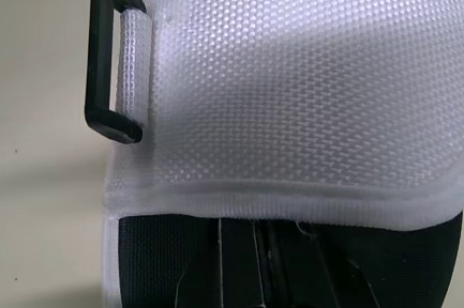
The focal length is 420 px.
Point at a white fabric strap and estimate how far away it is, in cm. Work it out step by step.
Pixel: (136, 24)
Edges: (131, 119), (137, 9)
Size in the image = sqrt((137 - 131)**2 + (119 - 9)**2) = 110 px
Physical size ~ 2.1 cm
Distance = focal length * physical size / size in the image = 420 * 2.1 / 110 = 8.0 cm
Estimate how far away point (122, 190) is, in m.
0.084
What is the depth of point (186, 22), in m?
0.080
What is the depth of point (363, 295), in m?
0.066
